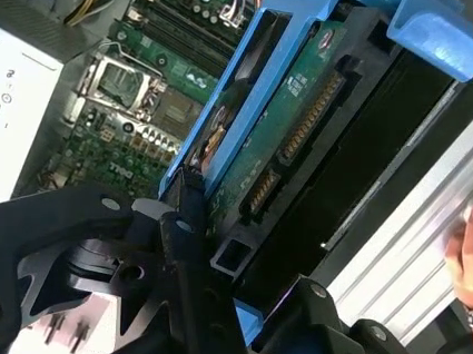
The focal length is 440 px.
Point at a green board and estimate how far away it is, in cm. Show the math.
Location: (295, 92)
Edge pixels: (210, 232), (339, 23)
Span in pixels = √((339 - 210)² + (232 - 23)²) = 246 px
Actual span ≈ 6.7 cm
Depth = focal length × actual span / span in pixels = 440 × 6.7 / 246 = 12.0 cm
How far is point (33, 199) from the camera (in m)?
0.10
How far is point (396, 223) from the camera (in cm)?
54.0
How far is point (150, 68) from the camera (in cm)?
42.0
